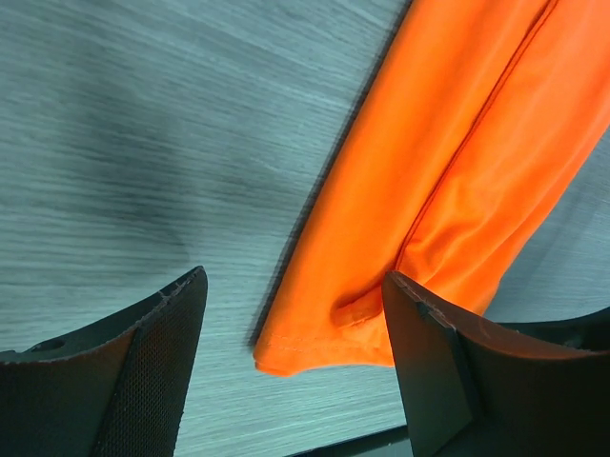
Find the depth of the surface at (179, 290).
I'd estimate 116 mm.

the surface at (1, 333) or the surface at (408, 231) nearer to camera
Should be the surface at (1, 333).

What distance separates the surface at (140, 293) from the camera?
152 mm, roughly.

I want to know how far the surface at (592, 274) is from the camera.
Close to 383 mm.

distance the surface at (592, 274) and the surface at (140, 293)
Around 432 mm.

